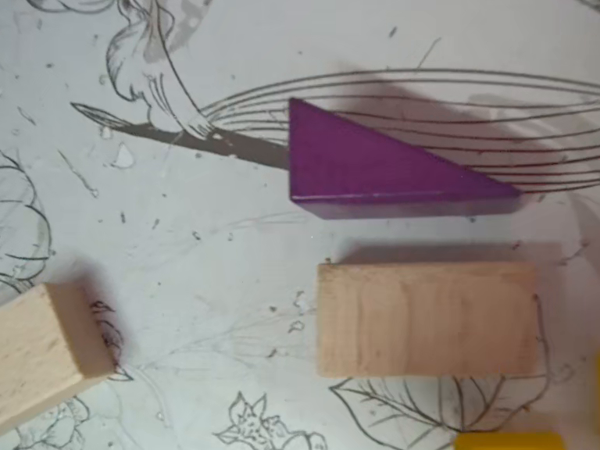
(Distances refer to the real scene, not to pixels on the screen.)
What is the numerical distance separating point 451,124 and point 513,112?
0.062 ft

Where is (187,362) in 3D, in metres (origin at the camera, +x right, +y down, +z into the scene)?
(-0.032, 0.040, 0.175)

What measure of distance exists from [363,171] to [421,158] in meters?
0.01

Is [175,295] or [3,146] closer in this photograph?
[175,295]

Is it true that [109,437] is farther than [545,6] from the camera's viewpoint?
Yes

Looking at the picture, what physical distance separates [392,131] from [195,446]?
0.11 meters

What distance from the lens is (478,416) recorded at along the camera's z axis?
14.3cm

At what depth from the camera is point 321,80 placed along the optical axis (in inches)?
6.79

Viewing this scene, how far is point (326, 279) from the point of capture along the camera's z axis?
0.15m

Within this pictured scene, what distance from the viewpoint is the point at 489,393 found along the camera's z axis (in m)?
0.14

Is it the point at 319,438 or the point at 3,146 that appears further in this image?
the point at 3,146

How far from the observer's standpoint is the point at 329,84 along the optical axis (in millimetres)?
171

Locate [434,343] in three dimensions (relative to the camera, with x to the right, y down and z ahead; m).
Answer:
(0.036, 0.030, 0.137)

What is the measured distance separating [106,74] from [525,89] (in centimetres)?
13.3

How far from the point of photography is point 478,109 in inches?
6.11

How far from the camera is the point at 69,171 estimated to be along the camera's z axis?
196mm

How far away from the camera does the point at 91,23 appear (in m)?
0.20
